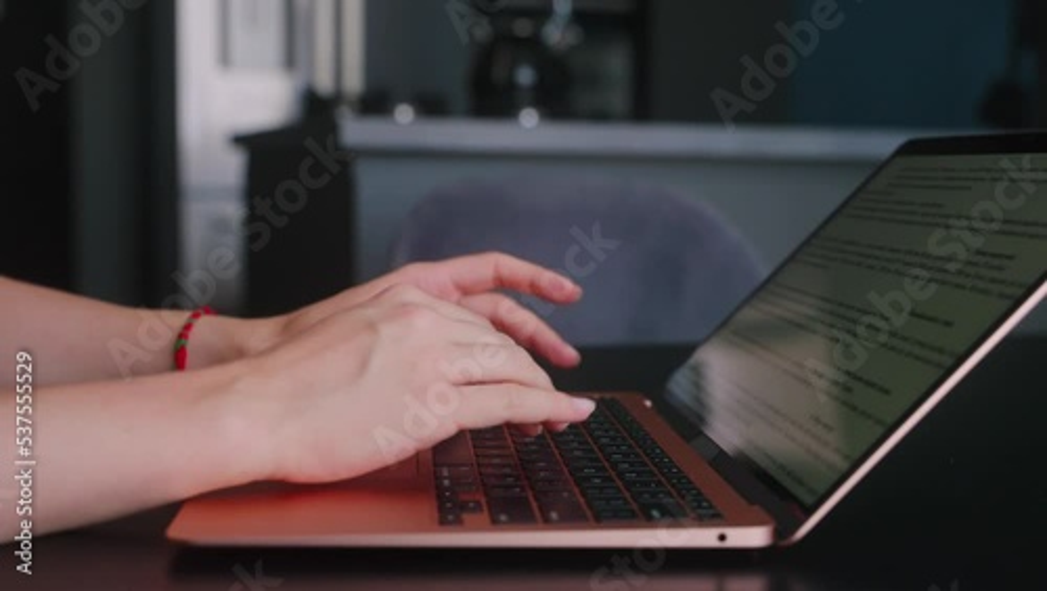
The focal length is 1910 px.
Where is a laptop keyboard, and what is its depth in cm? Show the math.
Position in the image: (566, 474)
Edges: (434, 472), (689, 478)
Span in the image = sqrt((689 - 434)**2 + (478 - 472)**2) = 255 px
Actual span ~ 10.0 cm
Distance from the camera = focal length * actual span / span in the image = 1910 * 10.0 / 255 = 74.9 cm
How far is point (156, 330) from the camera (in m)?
0.912
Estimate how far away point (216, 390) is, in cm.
72.3
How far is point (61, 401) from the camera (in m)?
0.709
